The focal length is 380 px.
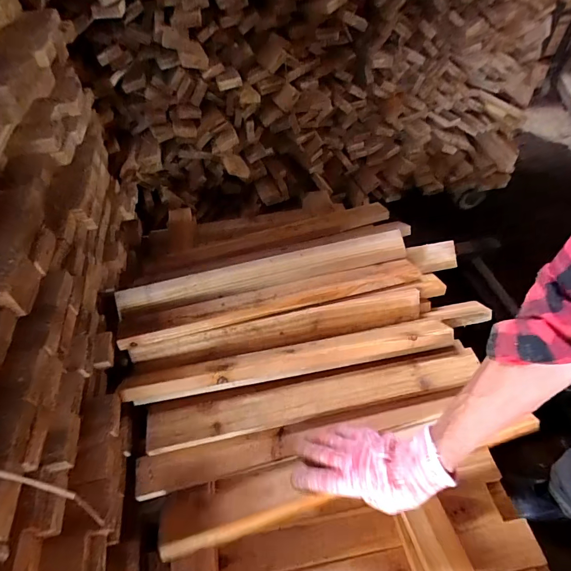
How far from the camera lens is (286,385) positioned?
1.876ft

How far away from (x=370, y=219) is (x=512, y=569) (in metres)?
0.62

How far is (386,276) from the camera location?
25.29 inches

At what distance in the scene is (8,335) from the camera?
1.052 ft

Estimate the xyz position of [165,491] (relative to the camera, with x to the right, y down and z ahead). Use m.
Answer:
(-0.162, 0.279, 0.510)

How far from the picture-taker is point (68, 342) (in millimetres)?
405

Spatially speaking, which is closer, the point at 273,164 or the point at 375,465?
the point at 375,465

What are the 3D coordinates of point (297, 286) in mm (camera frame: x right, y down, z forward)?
(20, 2, 632)

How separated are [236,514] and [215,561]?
0.08 m

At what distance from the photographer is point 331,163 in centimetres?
114.8

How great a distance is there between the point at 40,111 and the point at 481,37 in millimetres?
1071

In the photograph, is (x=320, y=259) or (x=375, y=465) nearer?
(x=375, y=465)

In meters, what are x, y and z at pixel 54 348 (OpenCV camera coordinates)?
(-0.234, 0.064, 0.382)

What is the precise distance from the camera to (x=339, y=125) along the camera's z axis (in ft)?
3.47

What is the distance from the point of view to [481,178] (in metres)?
1.22

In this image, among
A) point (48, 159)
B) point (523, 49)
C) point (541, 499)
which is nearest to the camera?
point (48, 159)

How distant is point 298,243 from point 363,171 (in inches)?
20.95

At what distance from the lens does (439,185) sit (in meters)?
1.22

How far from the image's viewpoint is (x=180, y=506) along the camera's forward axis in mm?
495

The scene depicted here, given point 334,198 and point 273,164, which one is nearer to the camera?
point 273,164

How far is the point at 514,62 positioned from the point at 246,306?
1043mm

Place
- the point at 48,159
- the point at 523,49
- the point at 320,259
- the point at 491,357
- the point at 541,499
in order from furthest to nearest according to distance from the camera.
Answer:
the point at 523,49
the point at 541,499
the point at 320,259
the point at 48,159
the point at 491,357

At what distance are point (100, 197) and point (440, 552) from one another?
0.67 meters
